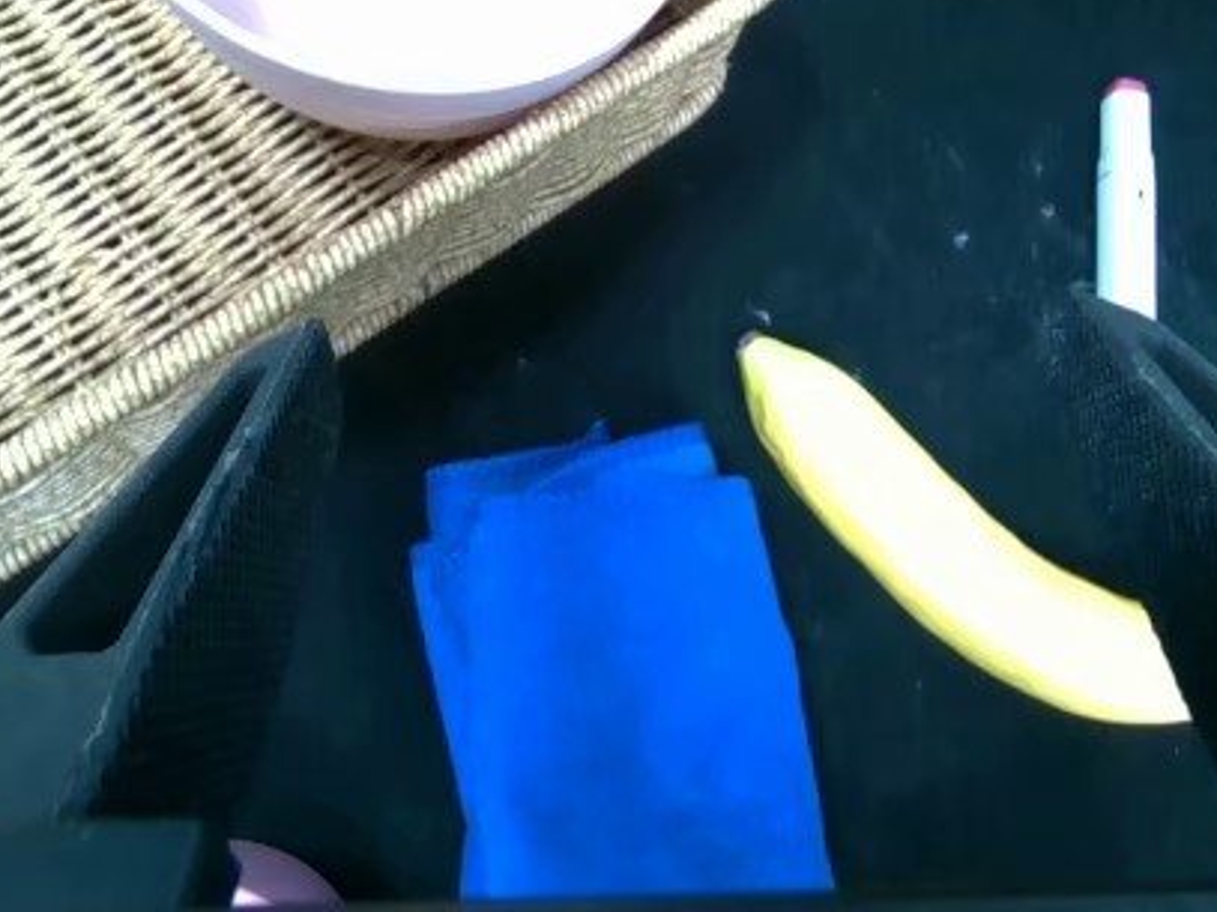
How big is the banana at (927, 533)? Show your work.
True size ≈ 15.0 cm
Edges: (746, 390), (1166, 722)
Size in the image = √((1166 − 746)² + (722 − 390)²) = 535 px
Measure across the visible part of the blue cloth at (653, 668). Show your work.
True size ≈ 9.1 cm
Edges: (439, 703), (790, 646)
Size in the image = √((790 − 439)² + (703 − 646)²) = 356 px
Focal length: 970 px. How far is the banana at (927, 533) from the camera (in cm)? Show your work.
Distance from the camera = focal length × true size / size in the image = 970 × 15.0 / 535 = 27.2 cm
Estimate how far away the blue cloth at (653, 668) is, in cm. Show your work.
Distance from the camera = focal length × true size / size in the image = 970 × 9.1 / 356 = 24.8 cm
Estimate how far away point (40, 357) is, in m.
0.253
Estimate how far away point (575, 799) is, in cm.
22.5
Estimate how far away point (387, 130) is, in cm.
23.6
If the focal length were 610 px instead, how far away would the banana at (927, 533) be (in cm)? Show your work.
Distance from the camera = focal length × true size / size in the image = 610 × 15.0 / 535 = 17.1 cm
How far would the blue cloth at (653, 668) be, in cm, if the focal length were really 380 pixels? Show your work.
Distance from the camera = focal length × true size / size in the image = 380 × 9.1 / 356 = 9.7 cm
